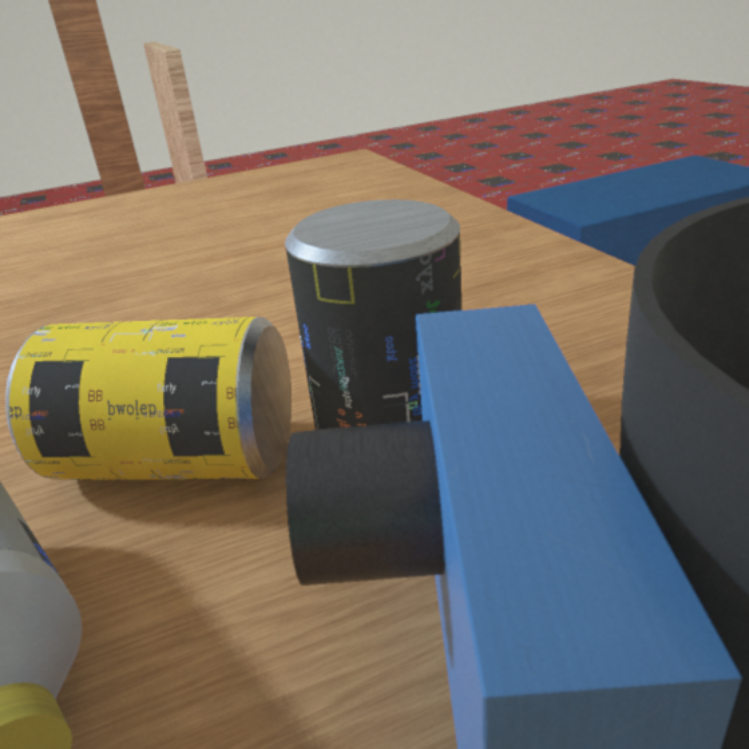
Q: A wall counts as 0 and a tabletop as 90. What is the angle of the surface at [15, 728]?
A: About 1°.
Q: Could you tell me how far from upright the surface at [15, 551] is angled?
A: About 42°.
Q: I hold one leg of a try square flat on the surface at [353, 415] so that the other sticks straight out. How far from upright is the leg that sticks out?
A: About 90°.
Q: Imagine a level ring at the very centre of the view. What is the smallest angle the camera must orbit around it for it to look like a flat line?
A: About 30°.
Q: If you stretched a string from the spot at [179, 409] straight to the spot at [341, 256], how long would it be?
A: About 0.092 meters.
